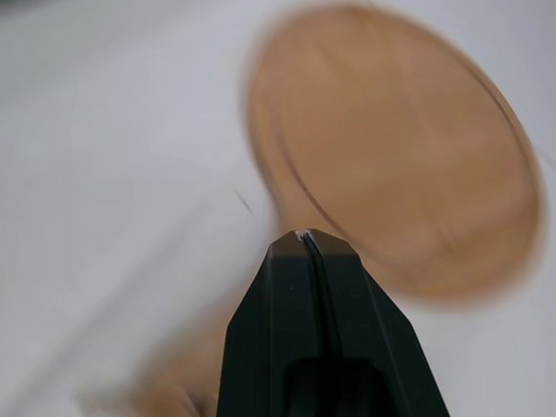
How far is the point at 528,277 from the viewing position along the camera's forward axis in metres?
0.209

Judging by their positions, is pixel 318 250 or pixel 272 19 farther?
pixel 272 19

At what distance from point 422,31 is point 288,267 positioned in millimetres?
238

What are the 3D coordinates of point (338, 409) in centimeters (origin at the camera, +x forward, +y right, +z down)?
(6.2, 1.0, 3.3)

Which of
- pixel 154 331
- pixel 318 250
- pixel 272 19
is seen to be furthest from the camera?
pixel 272 19

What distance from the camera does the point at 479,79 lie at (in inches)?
9.75

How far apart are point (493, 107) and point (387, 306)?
228mm

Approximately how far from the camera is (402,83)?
234 millimetres

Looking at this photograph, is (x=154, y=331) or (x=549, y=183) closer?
(x=154, y=331)

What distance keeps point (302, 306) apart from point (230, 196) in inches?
5.25

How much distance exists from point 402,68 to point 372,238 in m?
0.114

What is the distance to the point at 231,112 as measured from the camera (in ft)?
0.667

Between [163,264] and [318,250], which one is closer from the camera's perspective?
[318,250]

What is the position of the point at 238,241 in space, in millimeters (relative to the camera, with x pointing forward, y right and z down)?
(189, -20, 16)

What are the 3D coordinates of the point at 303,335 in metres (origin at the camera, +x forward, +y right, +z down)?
(0.060, 0.004, 0.020)

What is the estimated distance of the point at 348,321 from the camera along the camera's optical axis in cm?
6.2

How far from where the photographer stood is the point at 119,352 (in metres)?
0.169

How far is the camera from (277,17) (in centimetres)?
22.7

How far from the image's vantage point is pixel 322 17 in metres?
0.235

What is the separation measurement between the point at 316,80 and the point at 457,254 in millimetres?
125

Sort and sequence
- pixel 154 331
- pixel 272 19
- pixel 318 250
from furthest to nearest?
pixel 272 19 > pixel 154 331 > pixel 318 250

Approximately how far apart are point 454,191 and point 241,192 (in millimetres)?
121

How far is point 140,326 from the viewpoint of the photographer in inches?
6.81
